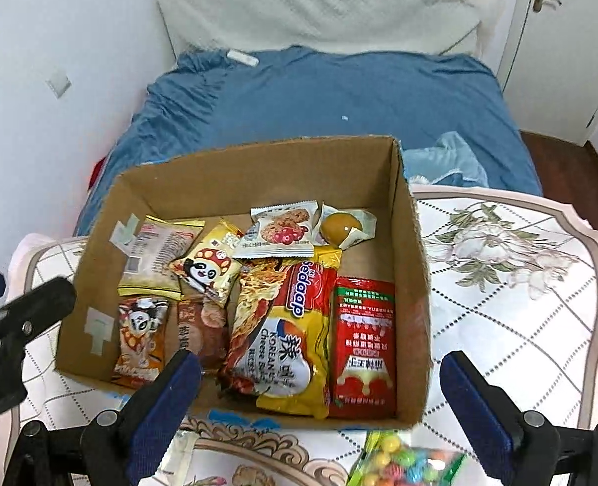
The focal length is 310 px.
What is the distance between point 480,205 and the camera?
32.4 cm

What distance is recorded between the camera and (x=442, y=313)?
0.830 feet

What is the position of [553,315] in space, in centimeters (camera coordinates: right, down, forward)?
(23.2, 6.2, 20.4)

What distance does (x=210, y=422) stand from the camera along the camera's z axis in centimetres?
27.4

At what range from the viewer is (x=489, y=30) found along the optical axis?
37.69 inches

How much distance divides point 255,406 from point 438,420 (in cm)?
16.4

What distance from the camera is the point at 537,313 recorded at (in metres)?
0.207

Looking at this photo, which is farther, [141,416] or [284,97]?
[284,97]

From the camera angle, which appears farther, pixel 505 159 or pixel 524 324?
pixel 505 159

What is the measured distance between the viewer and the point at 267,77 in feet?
3.647

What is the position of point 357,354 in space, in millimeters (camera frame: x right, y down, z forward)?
(51, 97, 255)

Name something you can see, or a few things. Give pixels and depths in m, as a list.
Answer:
- yellow noodle pack (294,346): 0.251 m
- red sachet (363,346): 0.260 m
- open cardboard box (414,247): 0.226 m
- floral tablecloth (520,307): 0.217 m

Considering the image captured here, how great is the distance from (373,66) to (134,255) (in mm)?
1161

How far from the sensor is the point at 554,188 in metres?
1.222

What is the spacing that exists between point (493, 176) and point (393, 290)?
67.9 centimetres

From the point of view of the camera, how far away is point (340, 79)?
1057 mm

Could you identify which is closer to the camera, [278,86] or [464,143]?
[464,143]

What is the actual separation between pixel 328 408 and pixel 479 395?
0.188 meters
